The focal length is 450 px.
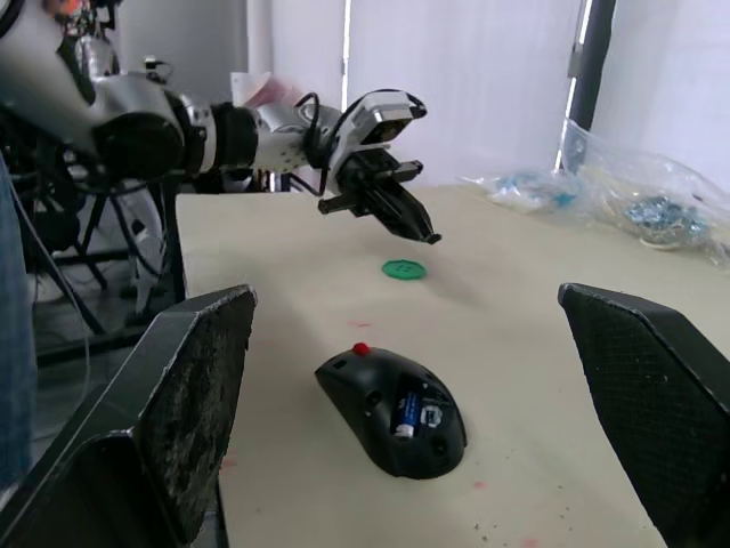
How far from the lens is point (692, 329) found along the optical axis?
0.236 feet

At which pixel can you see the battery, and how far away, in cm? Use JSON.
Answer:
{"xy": [400, 420], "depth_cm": 24.7}

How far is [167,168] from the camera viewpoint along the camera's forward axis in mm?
363

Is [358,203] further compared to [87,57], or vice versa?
[358,203]

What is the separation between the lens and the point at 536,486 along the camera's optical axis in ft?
0.771

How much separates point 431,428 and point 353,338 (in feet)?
0.434

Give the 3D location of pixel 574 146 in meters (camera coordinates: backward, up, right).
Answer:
(-0.920, 0.257, 0.429)

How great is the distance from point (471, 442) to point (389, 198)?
25.1 cm

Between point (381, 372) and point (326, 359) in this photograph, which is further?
point (326, 359)

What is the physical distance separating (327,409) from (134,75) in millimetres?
296

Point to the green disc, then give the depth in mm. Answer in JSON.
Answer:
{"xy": [404, 270], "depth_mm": 490}

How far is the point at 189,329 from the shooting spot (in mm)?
69

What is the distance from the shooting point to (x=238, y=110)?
0.420 metres

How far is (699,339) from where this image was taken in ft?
0.228

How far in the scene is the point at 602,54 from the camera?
1001 mm

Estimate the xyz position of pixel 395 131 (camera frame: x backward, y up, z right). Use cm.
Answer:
(-42.7, 13.3, 2.7)

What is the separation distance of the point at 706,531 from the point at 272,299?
378mm

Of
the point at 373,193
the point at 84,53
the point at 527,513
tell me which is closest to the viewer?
the point at 527,513

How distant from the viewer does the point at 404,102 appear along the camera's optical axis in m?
0.416
